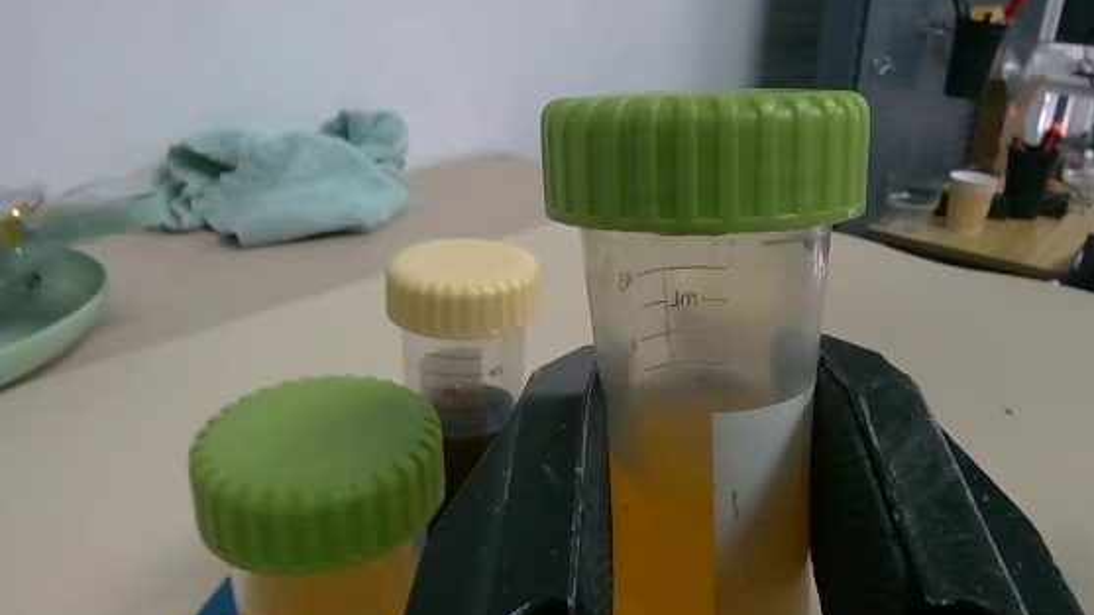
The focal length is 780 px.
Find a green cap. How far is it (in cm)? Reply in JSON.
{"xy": [704, 162], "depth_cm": 6.8}
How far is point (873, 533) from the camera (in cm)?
6.5
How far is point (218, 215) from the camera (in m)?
0.528
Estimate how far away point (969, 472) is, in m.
0.067
